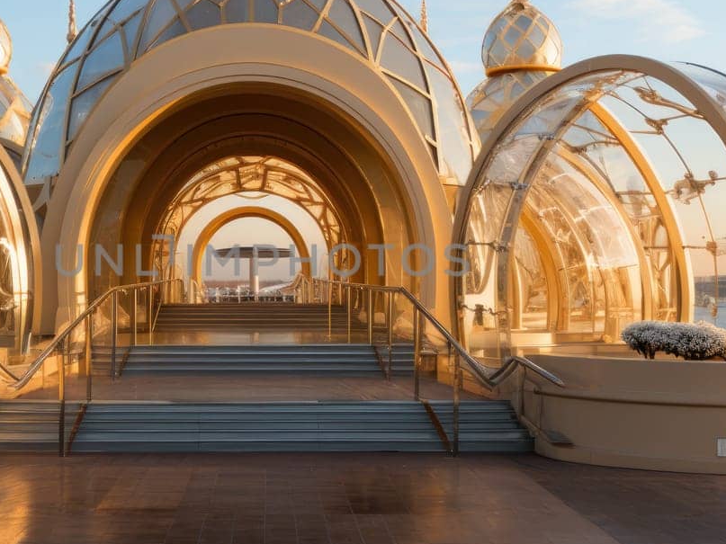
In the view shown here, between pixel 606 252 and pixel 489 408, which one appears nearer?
pixel 489 408

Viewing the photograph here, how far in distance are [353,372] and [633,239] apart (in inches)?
272

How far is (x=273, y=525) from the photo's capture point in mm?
7003

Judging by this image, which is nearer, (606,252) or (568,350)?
(568,350)

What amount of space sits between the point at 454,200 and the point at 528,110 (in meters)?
3.95

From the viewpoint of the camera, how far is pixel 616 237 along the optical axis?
65.6 ft

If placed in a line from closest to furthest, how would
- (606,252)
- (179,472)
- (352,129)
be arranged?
(179,472)
(352,129)
(606,252)

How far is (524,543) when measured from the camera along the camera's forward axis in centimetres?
671

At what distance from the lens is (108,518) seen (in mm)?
7141

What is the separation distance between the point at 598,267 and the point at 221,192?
1464cm

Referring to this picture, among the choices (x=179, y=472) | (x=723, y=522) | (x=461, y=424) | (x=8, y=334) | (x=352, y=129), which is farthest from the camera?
(x=352, y=129)

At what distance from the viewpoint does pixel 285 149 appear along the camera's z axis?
21.5 meters

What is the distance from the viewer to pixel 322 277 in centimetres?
3635

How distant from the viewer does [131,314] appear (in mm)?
16784

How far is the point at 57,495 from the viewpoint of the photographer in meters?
7.88

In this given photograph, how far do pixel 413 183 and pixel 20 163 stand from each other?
8.66 metres

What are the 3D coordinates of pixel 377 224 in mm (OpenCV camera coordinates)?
(238, -818, 19703)

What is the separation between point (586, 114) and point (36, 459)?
8.92 meters

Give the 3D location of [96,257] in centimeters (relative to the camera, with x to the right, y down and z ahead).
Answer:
(-411, -22, 1742)

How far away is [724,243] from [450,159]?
242 inches

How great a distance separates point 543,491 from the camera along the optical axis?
8.42m

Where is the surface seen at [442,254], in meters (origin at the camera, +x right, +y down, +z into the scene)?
(1.09, -0.25, 16.05)

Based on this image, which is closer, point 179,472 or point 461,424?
point 179,472
